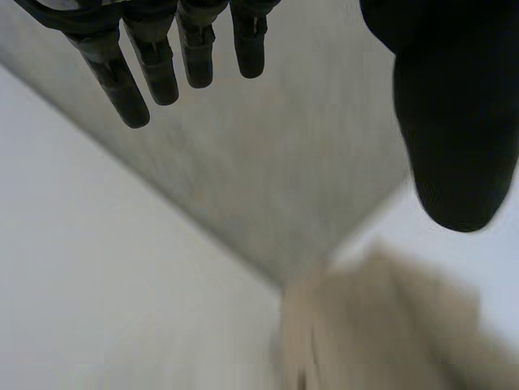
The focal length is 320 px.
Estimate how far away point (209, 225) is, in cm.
61.1
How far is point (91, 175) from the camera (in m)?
0.499
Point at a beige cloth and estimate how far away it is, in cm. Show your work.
Position in the image: (386, 324)
Opposite edges: (282, 319), (478, 319)
Size in the image = 478 − 282 = 196 px
Actual size ≈ 20.3 cm
Depth = focal length × actual size ÷ size in the image = 320 × 20.3 ÷ 196 = 33.1 cm
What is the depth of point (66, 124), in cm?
53.7
